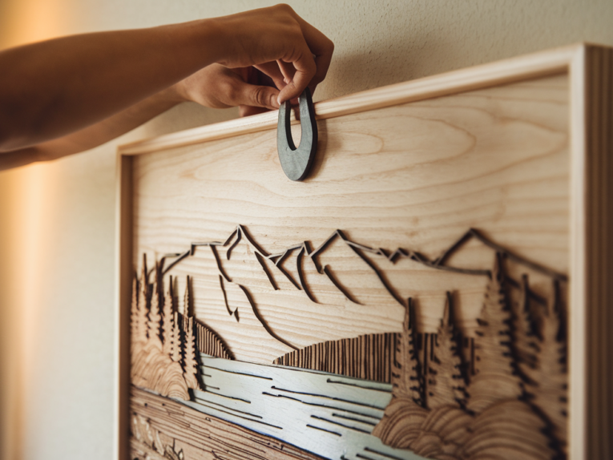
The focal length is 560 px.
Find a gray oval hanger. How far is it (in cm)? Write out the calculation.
Location: (308, 142)
Endpoints: (294, 179), (304, 90)
Size in the image = sqrt((304 - 294)^2 + (179 - 90)^2) = 90 px
True size: about 9.0 cm
Distance = focal length * true size / size in the image = 560 * 9.0 / 90 = 56.0 cm
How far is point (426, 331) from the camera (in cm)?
47.3
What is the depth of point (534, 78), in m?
0.411
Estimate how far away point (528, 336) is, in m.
0.416
